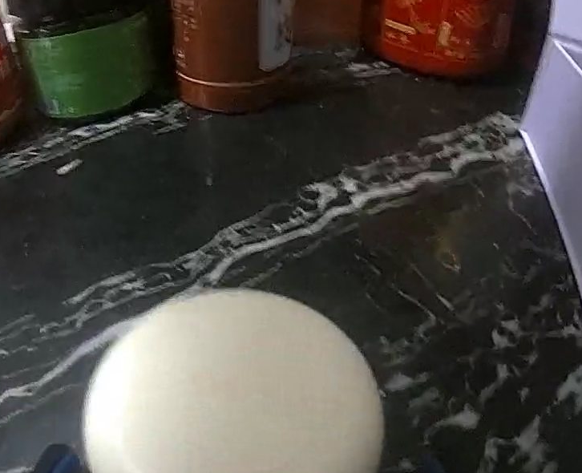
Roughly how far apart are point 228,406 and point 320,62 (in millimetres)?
247

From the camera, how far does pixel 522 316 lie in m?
0.158

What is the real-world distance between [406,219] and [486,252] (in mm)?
34

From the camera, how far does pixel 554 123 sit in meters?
0.212

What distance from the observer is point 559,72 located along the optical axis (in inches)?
8.08

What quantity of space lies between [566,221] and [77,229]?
0.202 meters

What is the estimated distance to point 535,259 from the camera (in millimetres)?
180

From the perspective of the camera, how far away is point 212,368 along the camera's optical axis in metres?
0.082

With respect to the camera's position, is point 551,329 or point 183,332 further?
point 551,329

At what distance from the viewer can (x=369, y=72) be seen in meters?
0.291

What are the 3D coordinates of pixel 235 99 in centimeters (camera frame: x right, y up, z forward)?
(-2.6, 6.8, 23.5)

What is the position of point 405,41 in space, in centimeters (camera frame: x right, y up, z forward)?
(7.1, 12.1, 28.1)

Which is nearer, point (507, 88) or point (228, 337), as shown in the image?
point (228, 337)

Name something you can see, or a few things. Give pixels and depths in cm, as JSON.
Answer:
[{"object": "cream jar", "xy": [233, 427], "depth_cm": 7.4}]

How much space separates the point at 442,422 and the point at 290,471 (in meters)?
0.074

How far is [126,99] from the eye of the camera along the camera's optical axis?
0.233 meters

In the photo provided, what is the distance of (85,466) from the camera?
4.32 inches

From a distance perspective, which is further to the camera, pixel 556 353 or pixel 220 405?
pixel 556 353
